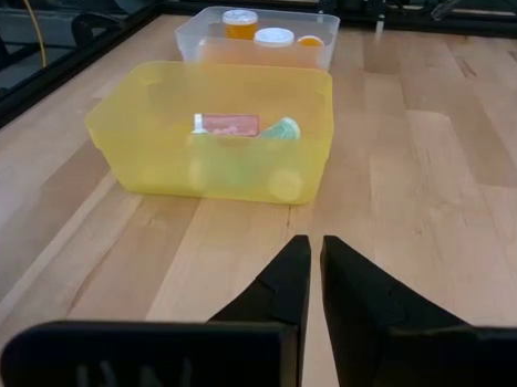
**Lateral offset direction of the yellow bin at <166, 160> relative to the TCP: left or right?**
left

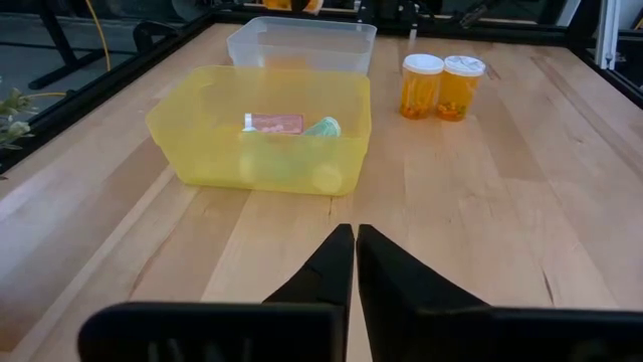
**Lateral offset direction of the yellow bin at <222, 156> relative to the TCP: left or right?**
left

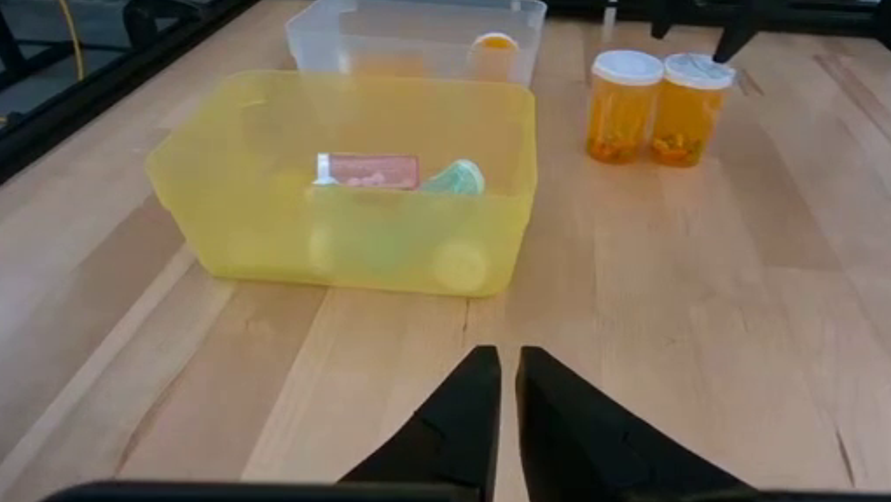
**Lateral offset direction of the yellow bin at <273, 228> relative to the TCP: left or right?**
left

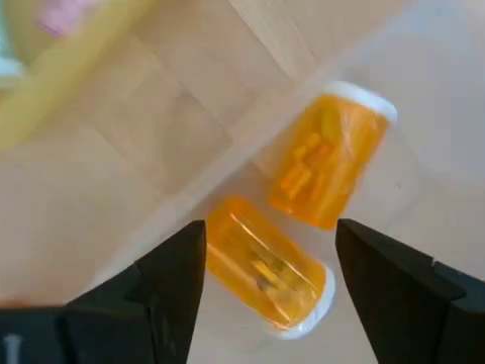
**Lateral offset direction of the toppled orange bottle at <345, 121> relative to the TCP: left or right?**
right

